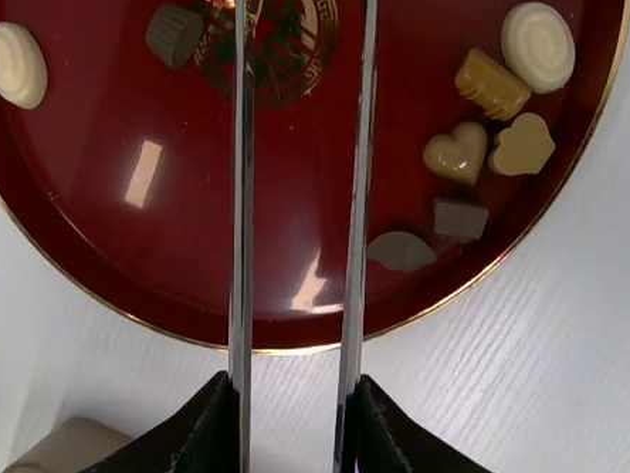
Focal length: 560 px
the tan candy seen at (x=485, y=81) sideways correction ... right by 3.1 inches
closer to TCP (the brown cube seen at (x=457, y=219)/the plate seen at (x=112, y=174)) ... the brown cube
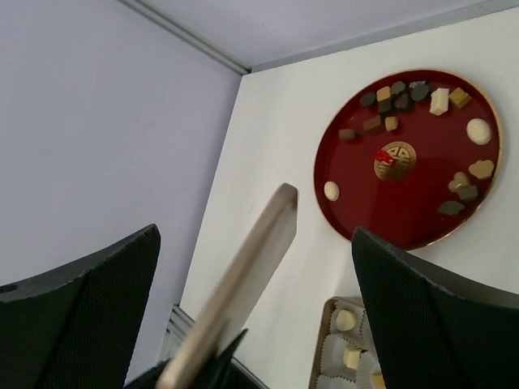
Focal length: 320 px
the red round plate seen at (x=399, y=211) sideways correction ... right by 8.6 inches
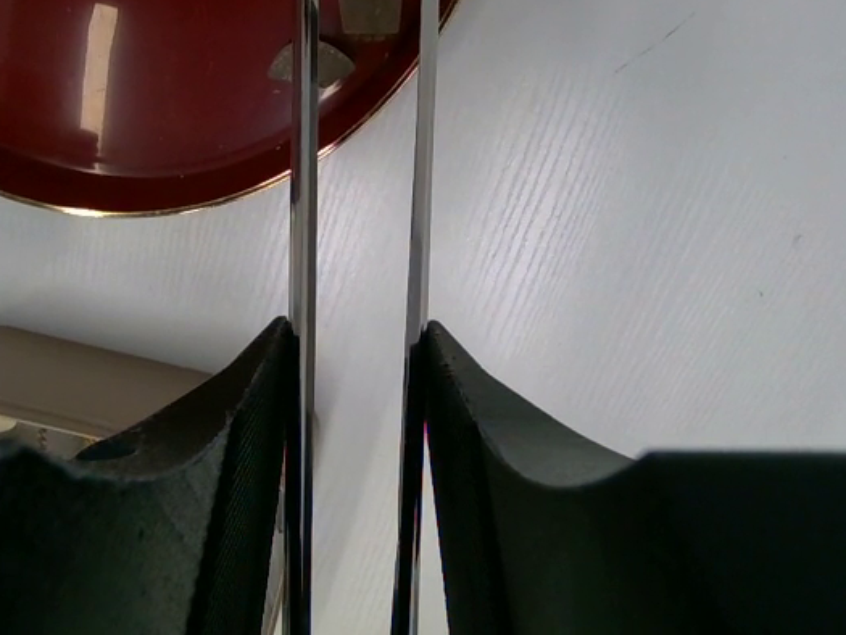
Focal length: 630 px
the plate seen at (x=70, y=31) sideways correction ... left by 4.7 inches
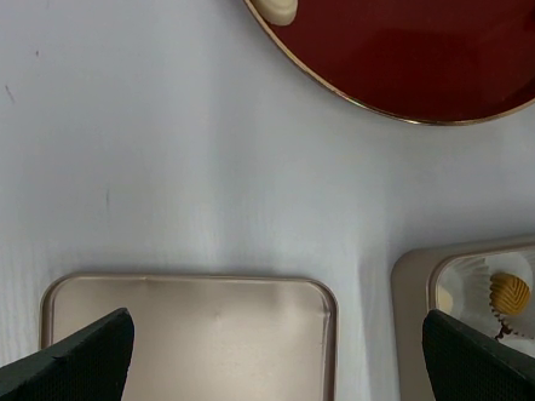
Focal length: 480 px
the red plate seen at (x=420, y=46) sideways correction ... right by 3.8 inches
